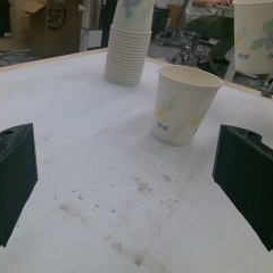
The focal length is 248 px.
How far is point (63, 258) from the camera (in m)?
0.164
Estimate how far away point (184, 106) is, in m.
0.269
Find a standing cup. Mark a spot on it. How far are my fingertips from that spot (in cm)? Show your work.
Where the fingertips would meet: pixel (124, 152), depth ≈ 11.4 cm
Standing cup: pixel (184, 102), depth ≈ 26.7 cm
Ahead = object depth − fingertip depth = 26.7 − 11.4 = 15.3 cm
Right of the fingertips ≈ 7.8 cm
Down from the fingertips ≈ -4.4 cm
Straight-line distance = √(ahead² + right² + down²) = √(15.3² + 7.8² + (-4.4)²) = 17.7 cm
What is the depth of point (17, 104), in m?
0.342
